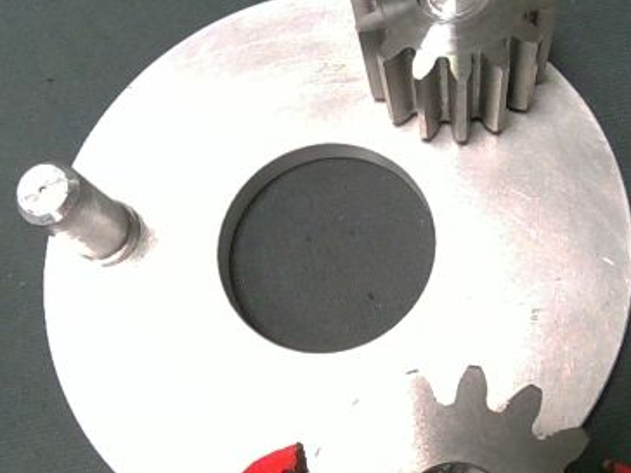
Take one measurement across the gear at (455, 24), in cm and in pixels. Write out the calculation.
True size ≈ 3.8 cm
Edges: (362, 46), (553, 3)
Size in the image = sqrt((553 - 362)^2 + (46 - 3)^2) = 196 px
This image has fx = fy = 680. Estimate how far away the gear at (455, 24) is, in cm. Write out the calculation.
Distance from the camera = focal length * true size / size in the image = 680 * 3.8 / 196 = 13.2 cm
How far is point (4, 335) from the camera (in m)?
0.160
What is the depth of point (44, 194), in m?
0.134
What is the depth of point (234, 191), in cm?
15.6
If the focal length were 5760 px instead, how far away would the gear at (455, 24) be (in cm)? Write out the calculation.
Distance from the camera = focal length * true size / size in the image = 5760 * 3.8 / 196 = 111.7 cm
